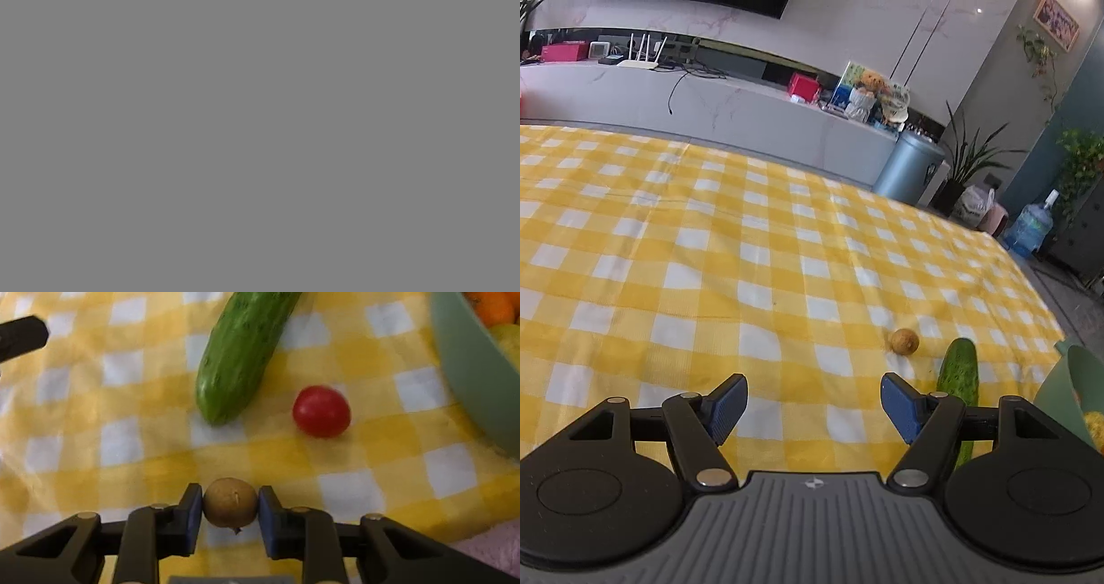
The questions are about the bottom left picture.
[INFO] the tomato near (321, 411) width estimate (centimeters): 3.1
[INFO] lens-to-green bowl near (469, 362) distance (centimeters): 12.3
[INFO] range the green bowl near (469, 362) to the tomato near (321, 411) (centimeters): 7.8
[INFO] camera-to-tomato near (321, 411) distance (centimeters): 16.5
